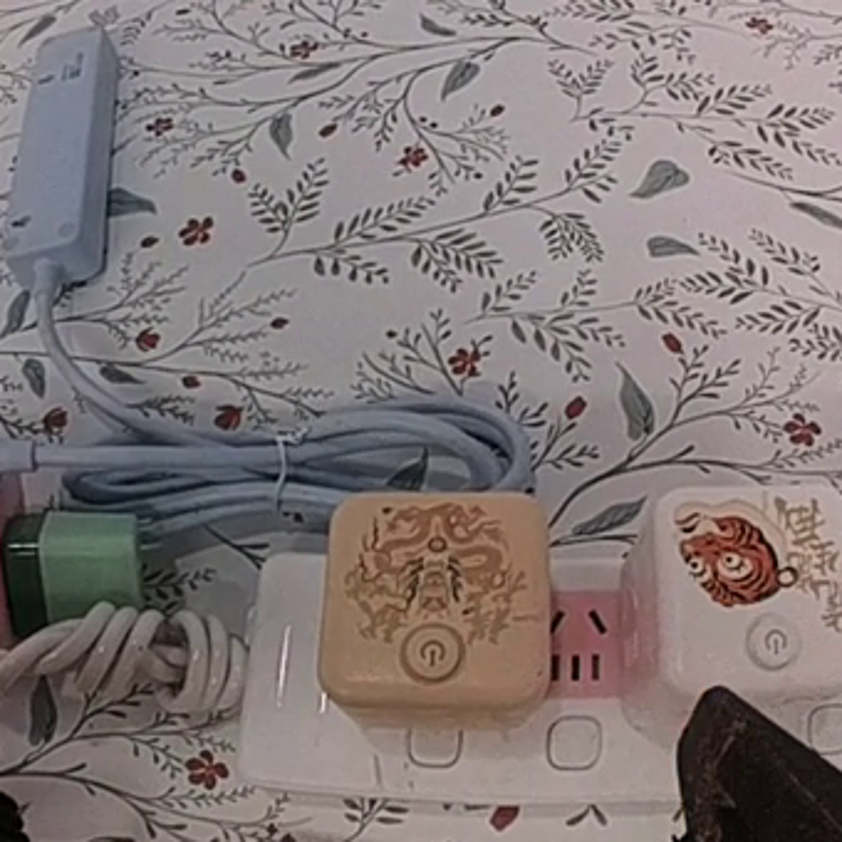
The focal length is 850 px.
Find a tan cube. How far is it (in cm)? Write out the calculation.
Position in the image: (434, 600)
Edges: (323, 604), (551, 604)
Size in the image = 551 - 323 = 228 px
Actual size ≈ 5.6 cm
Distance from the camera = focal length · actual size / size in the image = 850 · 5.6 / 228 = 20.9 cm
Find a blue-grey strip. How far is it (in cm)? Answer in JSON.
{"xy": [63, 154], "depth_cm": 39.8}
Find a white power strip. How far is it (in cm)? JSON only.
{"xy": [553, 736], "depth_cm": 22.2}
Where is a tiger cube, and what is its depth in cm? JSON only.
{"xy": [763, 588], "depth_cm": 18.0}
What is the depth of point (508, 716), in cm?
19.1
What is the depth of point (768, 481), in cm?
28.0
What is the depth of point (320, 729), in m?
0.237
